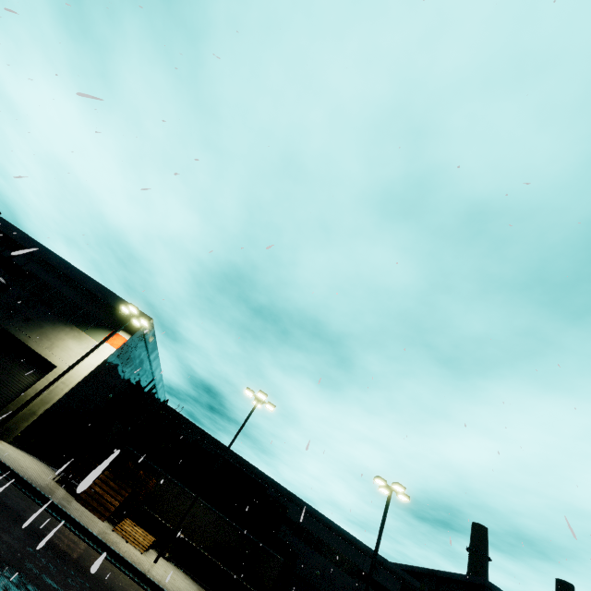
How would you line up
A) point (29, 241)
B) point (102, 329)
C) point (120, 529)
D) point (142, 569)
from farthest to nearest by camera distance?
point (29, 241) → point (102, 329) → point (120, 529) → point (142, 569)

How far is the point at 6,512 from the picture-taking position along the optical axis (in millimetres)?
8445

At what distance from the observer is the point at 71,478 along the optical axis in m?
16.5

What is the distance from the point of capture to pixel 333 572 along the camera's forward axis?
35.1 metres

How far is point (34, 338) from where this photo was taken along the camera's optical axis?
2103 cm

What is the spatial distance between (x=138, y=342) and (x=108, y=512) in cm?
1201

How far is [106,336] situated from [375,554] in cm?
2202

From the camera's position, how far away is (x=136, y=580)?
35.7 feet

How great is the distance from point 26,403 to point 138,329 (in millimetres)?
7813

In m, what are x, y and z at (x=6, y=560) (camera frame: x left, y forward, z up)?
(5.94, 6.06, -5.43)

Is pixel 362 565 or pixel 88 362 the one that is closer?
pixel 88 362

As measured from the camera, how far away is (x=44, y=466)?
749 inches

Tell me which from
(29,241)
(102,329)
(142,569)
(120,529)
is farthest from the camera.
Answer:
(29,241)

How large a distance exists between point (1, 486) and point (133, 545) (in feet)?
24.1

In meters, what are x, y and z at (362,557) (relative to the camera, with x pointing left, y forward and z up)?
(-8.33, 36.78, -32.59)

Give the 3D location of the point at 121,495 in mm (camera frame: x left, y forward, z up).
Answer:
(10226, 17359, -11745)

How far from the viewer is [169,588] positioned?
12.0 meters

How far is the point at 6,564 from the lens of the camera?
5.90 metres

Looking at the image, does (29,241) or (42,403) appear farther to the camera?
(29,241)

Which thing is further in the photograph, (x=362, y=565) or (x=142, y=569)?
(x=362, y=565)

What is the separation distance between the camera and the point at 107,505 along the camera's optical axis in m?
15.9

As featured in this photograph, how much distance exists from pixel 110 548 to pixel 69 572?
4.78 m

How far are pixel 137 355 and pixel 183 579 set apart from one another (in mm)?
16050
